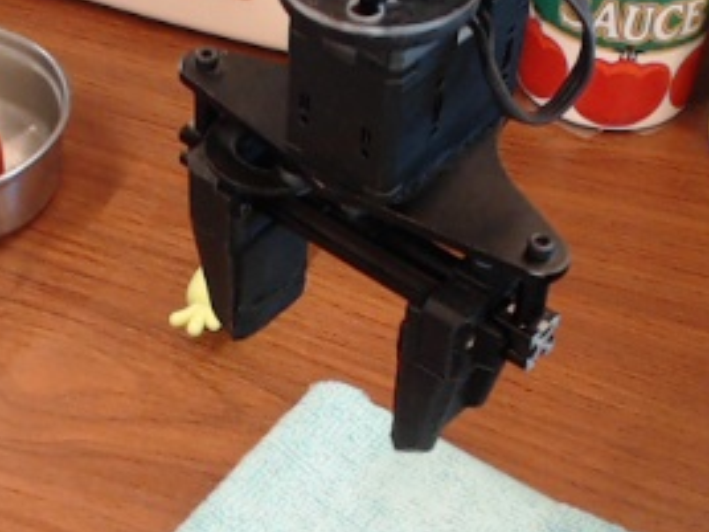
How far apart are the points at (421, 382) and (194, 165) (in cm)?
7.1
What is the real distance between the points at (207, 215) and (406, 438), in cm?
6.8
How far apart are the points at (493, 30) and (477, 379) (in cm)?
8.4
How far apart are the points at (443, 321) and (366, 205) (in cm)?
2.9
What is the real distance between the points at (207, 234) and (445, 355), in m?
0.069
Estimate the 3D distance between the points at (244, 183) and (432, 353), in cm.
6.0
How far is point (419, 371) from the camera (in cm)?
34.6
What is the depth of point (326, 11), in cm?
29.6
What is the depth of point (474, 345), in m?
0.337
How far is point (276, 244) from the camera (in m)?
0.385
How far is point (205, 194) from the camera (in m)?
0.363
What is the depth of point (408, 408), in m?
0.358
